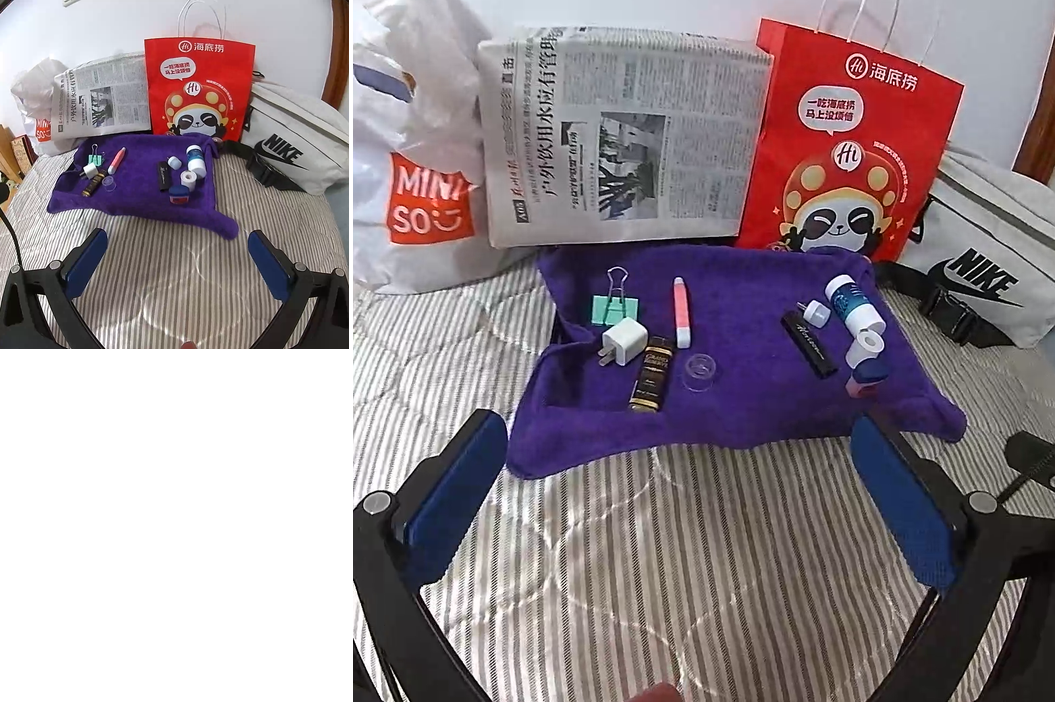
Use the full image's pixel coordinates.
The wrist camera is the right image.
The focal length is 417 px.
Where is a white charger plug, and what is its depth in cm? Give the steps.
Pixel: (622, 342)
Edges: (602, 359), (642, 325)
Size in pixels = √((642 − 602)² + (359 − 325)²) = 52 px
Actual size ≈ 4.4 cm
Depth = focal length × actual size ÷ size in pixels = 417 × 4.4 ÷ 52 = 35.3 cm
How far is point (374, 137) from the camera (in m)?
0.25
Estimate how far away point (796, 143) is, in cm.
38.7
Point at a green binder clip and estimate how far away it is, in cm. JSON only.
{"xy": [615, 302], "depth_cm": 37.7}
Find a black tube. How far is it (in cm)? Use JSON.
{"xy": [809, 342], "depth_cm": 37.6}
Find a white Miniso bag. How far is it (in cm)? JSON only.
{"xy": [410, 178], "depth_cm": 29.5}
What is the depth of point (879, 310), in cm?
40.1
